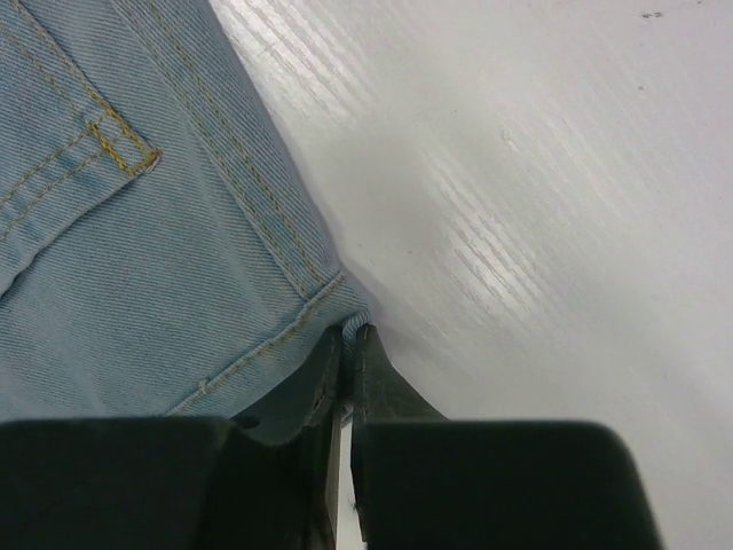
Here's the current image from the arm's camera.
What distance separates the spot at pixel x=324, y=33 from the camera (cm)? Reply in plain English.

That's 12.6 cm.

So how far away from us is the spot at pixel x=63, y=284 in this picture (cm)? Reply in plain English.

14.6 cm, roughly.

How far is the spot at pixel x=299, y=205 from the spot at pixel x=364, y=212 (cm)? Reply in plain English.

~2.0 cm

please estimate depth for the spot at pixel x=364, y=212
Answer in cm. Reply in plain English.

Looks like 14.0 cm.

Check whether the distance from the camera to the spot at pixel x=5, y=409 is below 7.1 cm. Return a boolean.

False

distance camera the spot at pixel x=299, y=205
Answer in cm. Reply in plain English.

Roughly 13.8 cm from the viewpoint.

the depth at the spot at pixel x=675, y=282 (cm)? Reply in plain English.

It's 14.9 cm away.

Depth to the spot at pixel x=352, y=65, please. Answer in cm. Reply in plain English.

Somewhere near 12.8 cm.

